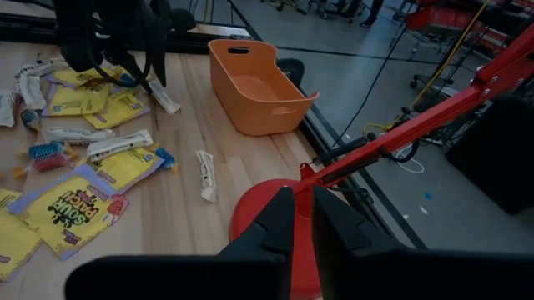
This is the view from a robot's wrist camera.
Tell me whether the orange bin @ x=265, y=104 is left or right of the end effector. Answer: left
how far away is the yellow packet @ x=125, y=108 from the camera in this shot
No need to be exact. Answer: roughly 406mm
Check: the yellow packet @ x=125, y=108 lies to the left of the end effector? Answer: yes
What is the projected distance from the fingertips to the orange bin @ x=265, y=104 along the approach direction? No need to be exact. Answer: roughly 297mm
